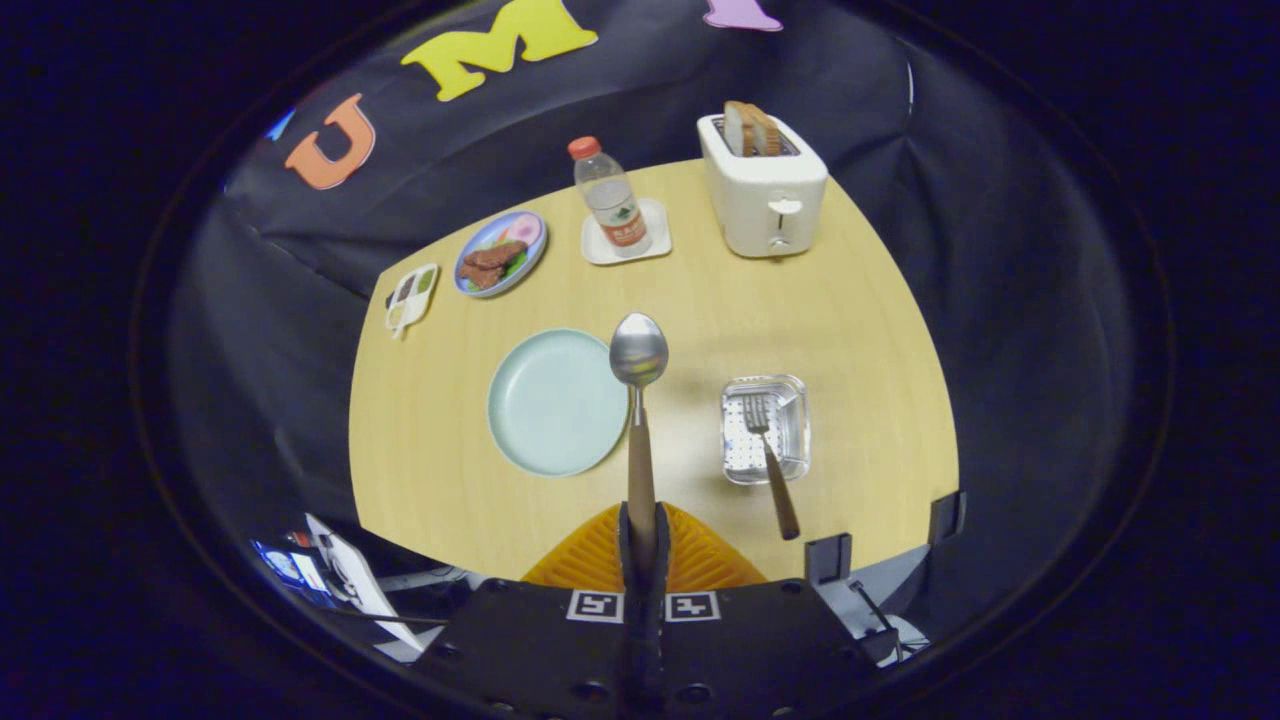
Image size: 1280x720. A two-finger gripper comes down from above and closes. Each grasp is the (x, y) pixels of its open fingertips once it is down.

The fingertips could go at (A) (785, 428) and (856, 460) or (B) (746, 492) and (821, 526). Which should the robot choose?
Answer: B

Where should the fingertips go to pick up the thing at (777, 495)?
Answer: [[746, 502], [821, 506]]

